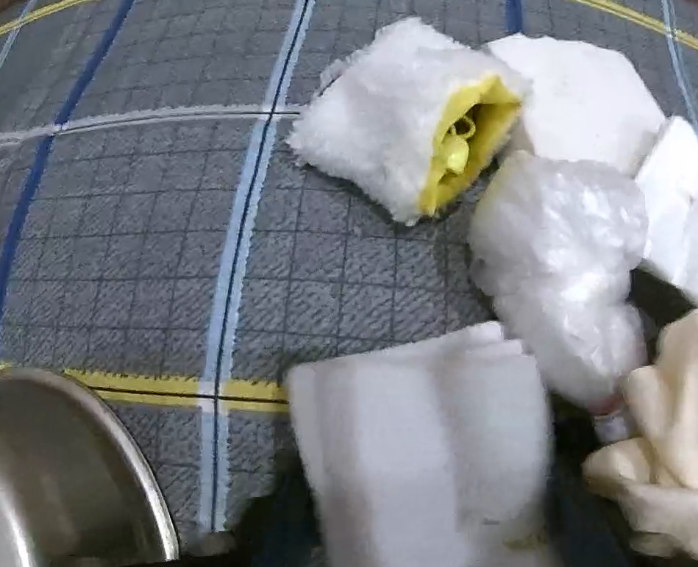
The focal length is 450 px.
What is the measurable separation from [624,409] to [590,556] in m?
0.038

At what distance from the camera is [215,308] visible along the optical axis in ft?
0.453

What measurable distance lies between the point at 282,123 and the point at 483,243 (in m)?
0.094

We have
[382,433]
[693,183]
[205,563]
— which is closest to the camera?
[205,563]

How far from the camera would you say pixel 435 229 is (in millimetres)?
148

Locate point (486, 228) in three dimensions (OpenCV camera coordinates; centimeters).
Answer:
(3.5, -1.5, 11.4)

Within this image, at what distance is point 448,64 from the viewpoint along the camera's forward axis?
111mm

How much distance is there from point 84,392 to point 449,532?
0.121 metres

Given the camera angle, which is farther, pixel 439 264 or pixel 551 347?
pixel 439 264

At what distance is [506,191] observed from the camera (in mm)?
109

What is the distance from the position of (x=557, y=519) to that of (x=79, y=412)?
143 millimetres

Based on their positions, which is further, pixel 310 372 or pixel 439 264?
pixel 439 264

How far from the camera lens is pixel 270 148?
0.161 meters

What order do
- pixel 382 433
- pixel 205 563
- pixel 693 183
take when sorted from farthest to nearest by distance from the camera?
pixel 693 183 → pixel 382 433 → pixel 205 563

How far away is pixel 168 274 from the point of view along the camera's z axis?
0.470 ft

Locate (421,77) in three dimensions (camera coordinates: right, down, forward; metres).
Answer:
(0.017, -0.057, 0.113)

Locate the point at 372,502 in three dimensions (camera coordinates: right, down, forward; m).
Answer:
(0.004, 0.049, 0.094)

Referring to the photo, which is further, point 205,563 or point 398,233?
point 398,233

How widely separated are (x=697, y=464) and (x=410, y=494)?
6.5 centimetres

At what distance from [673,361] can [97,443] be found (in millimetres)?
162

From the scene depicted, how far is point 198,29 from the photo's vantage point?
187 millimetres

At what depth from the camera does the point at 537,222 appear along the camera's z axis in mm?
107

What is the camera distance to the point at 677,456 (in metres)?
0.070
